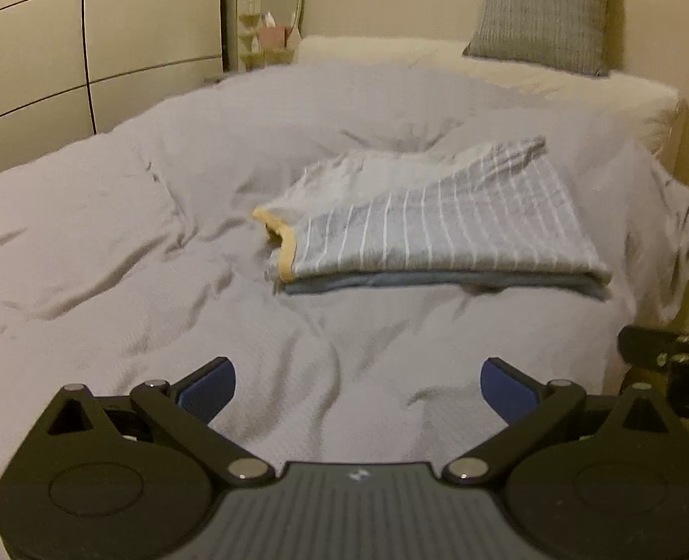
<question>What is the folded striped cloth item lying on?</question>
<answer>It is lying on the bed's wrinkled cover.</answer>
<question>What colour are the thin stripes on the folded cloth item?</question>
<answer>The thin stripes are white.</answer>
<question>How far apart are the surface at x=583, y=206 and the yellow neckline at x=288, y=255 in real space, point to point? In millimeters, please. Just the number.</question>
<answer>354</answer>
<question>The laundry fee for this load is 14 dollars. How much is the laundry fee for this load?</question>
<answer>14 dollars</answer>
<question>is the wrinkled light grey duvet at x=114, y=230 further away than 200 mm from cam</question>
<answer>yes</answer>
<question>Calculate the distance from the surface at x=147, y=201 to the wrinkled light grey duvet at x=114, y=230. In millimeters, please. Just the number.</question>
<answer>77</answer>
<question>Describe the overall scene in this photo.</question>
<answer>A bed with wrinkled bedding fills most of the view, and a folded striped cloth item lies on it. Pillows or cushions are at the far end, and a pale panelled surface is at the upper left. Two dark gripper fingers reach in from the bottom of the picture.</answer>
